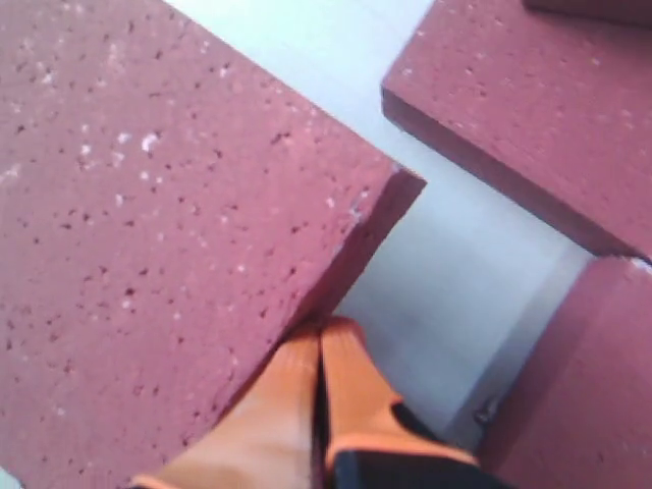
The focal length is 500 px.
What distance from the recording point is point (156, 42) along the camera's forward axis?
0.11 meters

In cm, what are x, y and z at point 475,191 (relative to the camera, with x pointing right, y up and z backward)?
(8.0, 1.7, -26.6)

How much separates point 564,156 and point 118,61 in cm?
18.1

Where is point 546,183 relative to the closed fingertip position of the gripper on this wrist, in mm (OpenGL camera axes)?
(95, 49, -96)

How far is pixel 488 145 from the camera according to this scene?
22.2 cm

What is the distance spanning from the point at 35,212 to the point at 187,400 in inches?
2.23

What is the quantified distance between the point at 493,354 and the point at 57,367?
0.21 m

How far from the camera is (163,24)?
11.3 cm

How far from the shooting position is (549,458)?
20.6 centimetres

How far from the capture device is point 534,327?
25.7 centimetres

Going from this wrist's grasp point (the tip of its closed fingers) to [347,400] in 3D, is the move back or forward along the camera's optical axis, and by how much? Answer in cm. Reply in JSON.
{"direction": "back", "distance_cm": 3.9}

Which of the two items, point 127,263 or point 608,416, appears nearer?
point 127,263

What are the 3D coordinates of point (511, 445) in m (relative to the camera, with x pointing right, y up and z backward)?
(0.078, -0.093, -0.211)

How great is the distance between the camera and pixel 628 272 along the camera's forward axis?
0.683ft

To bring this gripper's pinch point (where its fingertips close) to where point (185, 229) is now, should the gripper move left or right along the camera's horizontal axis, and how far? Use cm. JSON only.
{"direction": "left", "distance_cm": 3.0}

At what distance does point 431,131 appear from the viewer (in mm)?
244

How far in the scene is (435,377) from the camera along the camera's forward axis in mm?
261

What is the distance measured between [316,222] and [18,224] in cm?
7.1

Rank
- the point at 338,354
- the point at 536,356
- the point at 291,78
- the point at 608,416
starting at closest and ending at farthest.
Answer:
1. the point at 338,354
2. the point at 608,416
3. the point at 536,356
4. the point at 291,78

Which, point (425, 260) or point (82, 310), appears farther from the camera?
point (425, 260)

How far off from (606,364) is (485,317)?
6.4cm

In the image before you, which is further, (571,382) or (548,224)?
(548,224)

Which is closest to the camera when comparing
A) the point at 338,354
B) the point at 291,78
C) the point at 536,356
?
the point at 338,354

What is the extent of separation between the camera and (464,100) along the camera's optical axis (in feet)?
0.74

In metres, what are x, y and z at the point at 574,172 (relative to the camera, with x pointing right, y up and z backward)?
(0.106, 0.022, -0.215)

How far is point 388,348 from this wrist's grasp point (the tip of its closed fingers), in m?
0.15
